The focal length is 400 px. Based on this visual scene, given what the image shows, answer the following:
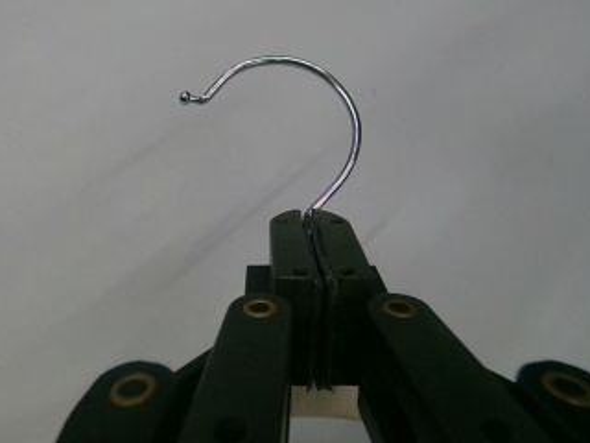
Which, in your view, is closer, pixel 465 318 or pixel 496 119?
pixel 465 318

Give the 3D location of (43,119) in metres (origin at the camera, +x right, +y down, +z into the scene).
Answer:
(-0.124, -0.050, 0.187)

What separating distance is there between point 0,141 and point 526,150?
0.828ft

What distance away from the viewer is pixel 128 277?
0.152 metres

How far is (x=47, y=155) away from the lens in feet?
0.580

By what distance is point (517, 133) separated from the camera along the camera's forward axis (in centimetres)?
20.7

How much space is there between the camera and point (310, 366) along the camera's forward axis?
0.255ft

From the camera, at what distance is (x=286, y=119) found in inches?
7.87

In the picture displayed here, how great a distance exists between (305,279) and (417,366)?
1.02 inches

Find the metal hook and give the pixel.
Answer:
(356, 120)

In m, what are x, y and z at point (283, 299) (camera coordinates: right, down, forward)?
(-0.002, 0.014, 0.071)

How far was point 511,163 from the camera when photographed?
0.647 feet

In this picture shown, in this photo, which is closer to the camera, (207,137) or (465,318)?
(465,318)

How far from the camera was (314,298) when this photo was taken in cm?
7.6

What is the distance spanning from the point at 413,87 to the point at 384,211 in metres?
0.082

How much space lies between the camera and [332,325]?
2.93 inches

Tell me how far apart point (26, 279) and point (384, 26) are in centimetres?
23.0

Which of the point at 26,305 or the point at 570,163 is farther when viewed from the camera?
the point at 570,163
